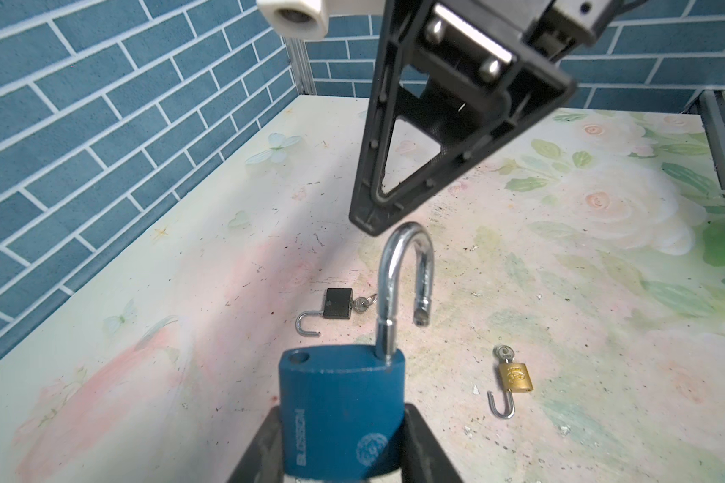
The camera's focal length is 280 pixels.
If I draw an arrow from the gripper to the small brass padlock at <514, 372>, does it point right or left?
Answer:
right
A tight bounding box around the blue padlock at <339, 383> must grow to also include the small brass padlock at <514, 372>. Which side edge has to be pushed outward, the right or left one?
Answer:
right
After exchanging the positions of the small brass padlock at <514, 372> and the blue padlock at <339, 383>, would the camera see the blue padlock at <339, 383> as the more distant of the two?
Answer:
yes
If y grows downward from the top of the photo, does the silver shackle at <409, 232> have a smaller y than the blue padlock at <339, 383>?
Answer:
yes
